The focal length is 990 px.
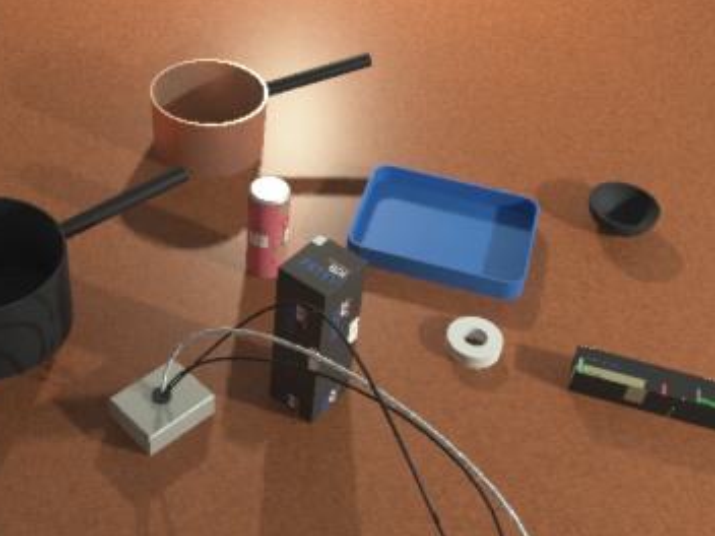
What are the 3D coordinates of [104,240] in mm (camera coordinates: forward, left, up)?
(1330, 342, 37)

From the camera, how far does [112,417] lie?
3.663 ft

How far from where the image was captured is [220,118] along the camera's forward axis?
1.551m

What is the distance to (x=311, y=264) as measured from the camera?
40.59 inches

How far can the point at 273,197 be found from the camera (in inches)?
48.09

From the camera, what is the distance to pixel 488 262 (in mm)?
1372

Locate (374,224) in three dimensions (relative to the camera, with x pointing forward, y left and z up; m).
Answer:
(1.406, -0.023, 0.062)

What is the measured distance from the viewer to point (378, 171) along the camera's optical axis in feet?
4.794

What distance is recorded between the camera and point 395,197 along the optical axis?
1.454m

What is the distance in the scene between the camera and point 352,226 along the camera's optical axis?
1.355m

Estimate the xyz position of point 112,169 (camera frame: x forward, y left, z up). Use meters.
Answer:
(1.440, 0.358, 0.144)

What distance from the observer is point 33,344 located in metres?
1.135
